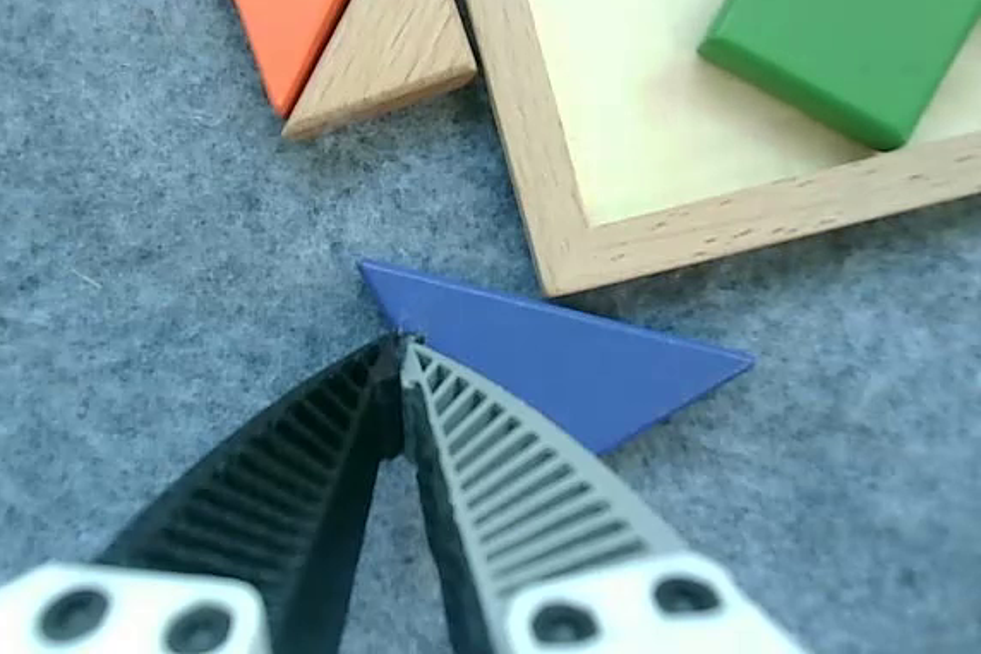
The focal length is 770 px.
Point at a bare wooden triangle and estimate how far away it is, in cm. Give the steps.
Position in the image: (400, 48)
Edge pixels: (345, 10), (470, 76)
Apparent size = sqrt((470 - 345)^2 + (76 - 10)^2) = 141 px
Real size ≈ 2.4 cm
Depth = focal length * real size / apparent size = 770 * 2.4 / 141 = 13.1 cm
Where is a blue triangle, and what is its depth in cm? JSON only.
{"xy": [606, 378], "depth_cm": 12.0}
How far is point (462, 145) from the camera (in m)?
0.134
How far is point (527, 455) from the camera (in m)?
0.095
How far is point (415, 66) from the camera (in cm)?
12.7
